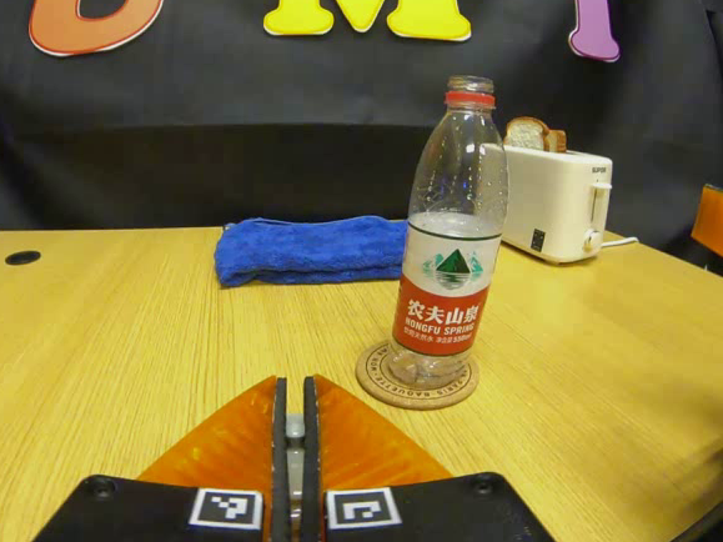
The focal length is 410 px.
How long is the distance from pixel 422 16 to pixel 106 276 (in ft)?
2.027

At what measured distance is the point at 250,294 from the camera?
384 mm

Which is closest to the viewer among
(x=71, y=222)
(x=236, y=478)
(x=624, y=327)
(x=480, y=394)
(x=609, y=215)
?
(x=236, y=478)

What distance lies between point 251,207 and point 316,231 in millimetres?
157

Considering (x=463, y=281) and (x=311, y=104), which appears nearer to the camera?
(x=463, y=281)

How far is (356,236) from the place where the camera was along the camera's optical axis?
477mm

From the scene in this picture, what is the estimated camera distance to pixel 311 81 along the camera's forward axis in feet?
1.696

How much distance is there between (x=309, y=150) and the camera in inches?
21.85

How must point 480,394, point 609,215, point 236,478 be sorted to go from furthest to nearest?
point 609,215, point 480,394, point 236,478

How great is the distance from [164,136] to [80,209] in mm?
208

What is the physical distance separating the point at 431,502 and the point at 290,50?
0.608m

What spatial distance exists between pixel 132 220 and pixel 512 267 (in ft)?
1.850

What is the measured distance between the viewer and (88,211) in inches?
21.00

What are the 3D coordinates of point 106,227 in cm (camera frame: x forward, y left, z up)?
(55.3, 41.4, 7.0)

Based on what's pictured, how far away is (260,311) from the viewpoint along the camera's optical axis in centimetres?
35.4

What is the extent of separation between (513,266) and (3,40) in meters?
0.926

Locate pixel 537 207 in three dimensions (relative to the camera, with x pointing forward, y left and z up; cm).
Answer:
(47.4, -23.0, 8.4)

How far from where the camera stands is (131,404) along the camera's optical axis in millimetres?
213

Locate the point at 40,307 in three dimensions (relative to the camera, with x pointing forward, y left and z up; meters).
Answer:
(0.298, 0.308, -0.054)

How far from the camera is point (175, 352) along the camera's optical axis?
0.275 metres

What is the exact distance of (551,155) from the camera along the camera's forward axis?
44.0 cm

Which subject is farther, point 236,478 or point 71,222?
point 71,222

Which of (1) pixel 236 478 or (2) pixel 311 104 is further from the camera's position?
(2) pixel 311 104
